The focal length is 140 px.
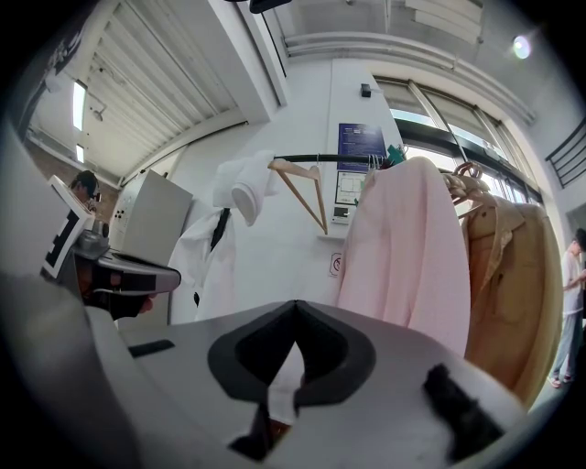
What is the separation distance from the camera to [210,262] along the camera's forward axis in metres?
0.374

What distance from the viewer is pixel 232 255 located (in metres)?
0.408

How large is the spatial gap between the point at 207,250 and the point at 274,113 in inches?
55.24

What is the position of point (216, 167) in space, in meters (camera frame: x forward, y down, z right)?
(1.070, -0.591, -0.686)

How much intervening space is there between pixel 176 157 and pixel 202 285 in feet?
7.342

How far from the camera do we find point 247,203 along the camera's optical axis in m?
0.379

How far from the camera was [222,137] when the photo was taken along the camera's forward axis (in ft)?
3.963

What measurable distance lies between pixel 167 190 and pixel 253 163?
0.861 m

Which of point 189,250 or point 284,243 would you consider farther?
point 284,243

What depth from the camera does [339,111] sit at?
0.873 metres

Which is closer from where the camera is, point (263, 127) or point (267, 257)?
point (267, 257)

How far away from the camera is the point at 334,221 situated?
0.641 metres

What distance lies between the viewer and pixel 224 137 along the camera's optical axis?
1196 mm

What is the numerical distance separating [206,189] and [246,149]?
1.551 feet

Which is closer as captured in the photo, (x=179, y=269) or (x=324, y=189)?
(x=179, y=269)

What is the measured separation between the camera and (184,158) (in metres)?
1.377

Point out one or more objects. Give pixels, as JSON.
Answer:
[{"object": "hanger", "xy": [303, 188]}]

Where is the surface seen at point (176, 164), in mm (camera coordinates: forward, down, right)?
(1424, -937, -1590)
